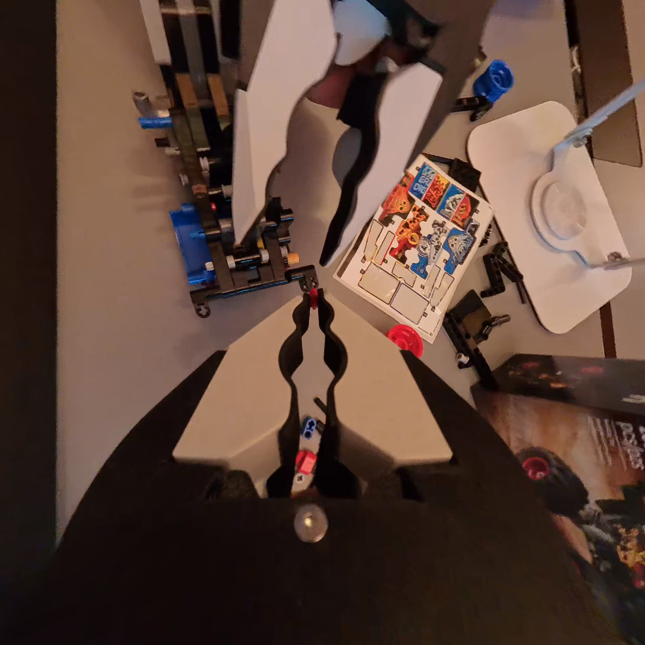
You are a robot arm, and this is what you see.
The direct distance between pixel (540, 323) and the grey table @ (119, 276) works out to fifteen inches.
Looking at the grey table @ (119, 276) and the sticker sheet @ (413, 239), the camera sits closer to the grey table.
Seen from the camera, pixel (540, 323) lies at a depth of twelve inches.
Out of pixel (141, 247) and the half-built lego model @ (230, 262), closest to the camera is the half-built lego model @ (230, 262).
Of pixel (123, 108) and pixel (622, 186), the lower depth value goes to pixel (123, 108).
